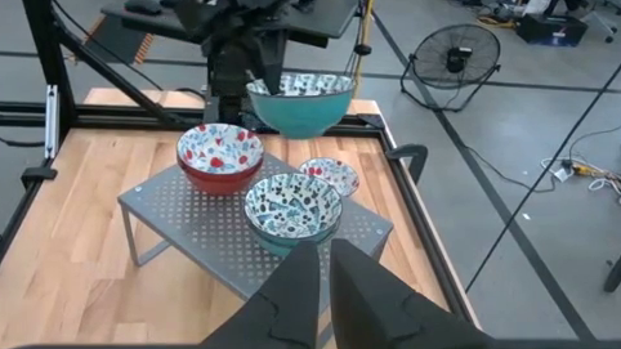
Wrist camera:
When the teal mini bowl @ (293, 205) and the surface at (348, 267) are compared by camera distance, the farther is the teal mini bowl @ (293, 205).
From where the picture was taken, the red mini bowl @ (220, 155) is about 579 mm away.
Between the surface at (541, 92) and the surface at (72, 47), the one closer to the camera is the surface at (72, 47).
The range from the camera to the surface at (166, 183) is 596 mm.
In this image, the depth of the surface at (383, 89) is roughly 3046 mm.
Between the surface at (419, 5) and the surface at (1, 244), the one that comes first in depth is the surface at (1, 244).
